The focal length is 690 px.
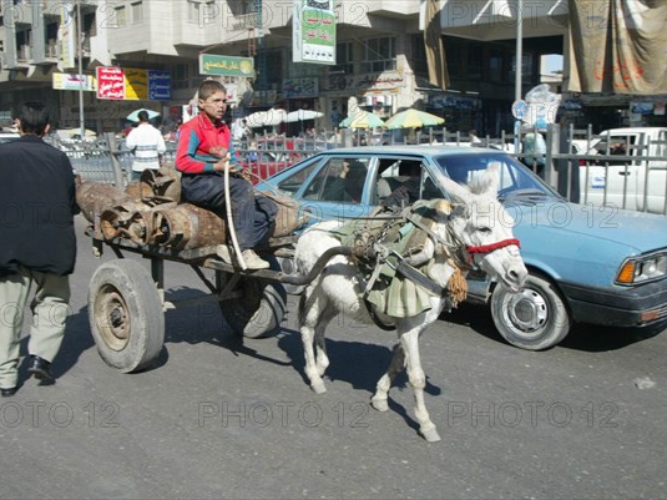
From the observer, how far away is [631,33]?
57.5 ft

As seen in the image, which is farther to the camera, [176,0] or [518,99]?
[176,0]

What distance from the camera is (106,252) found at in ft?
37.2

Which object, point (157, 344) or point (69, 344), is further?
point (69, 344)

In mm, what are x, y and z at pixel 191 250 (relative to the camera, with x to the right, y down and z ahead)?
(-1074, 0, 5180)

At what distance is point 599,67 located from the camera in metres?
18.2

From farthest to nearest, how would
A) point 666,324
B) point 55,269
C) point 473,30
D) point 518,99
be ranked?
point 473,30 > point 518,99 > point 666,324 > point 55,269

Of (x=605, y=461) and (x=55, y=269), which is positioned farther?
(x=55, y=269)

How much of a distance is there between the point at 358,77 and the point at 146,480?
27795mm

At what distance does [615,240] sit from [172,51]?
34.2 meters

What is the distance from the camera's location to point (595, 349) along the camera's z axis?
6.27m

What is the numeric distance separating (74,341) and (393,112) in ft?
77.5

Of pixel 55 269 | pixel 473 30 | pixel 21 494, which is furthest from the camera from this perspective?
pixel 473 30

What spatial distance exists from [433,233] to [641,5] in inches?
640

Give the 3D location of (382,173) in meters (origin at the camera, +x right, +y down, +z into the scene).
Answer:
(0.49, -0.77, 7.00)

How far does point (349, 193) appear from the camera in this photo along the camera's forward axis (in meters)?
7.17

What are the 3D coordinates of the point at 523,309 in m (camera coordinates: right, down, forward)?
(1.69, 0.53, 6.18)

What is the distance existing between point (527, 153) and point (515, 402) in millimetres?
5497

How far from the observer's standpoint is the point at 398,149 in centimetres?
705

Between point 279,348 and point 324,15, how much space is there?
21.4 m

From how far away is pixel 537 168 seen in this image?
1003cm

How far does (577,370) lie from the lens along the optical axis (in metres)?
5.72

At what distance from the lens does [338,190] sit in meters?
7.27
